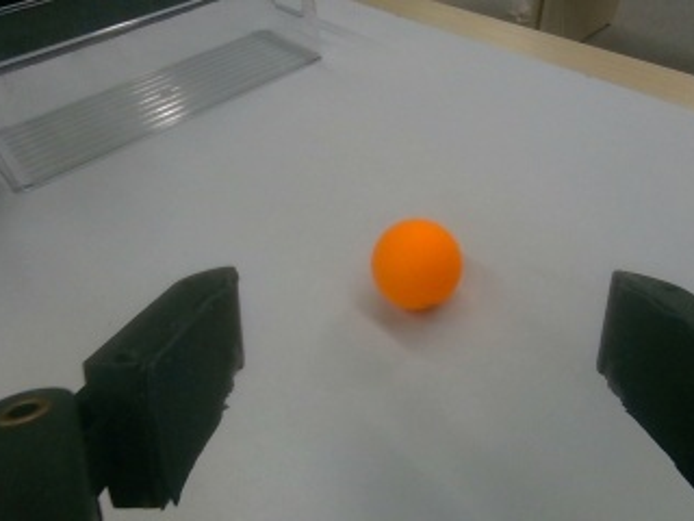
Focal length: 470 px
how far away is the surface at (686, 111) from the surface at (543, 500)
Around 28.6cm.
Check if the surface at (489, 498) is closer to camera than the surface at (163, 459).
No
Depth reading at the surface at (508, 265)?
The surface at (508, 265) sits about 23.2cm away.
